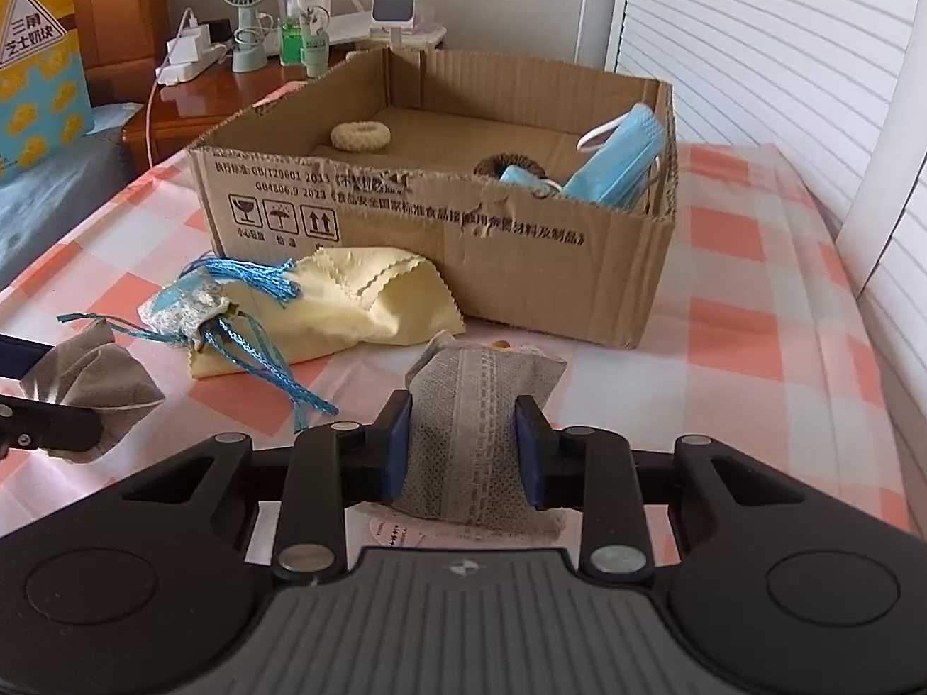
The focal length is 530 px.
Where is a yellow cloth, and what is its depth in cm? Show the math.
Position in the image: (357, 293)
Edges: (334, 248), (349, 346)
Size in pixels = √((349 - 334)² + (346 - 248)²) = 99 px
Actual size ≈ 4.7 cm
Distance = focal length · actual size / size in pixels = 530 · 4.7 / 99 = 25.2 cm
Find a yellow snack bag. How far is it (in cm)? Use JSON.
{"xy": [34, 82], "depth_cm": 51.8}
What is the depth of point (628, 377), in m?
0.245
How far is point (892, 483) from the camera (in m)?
0.184
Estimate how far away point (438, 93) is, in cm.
45.3
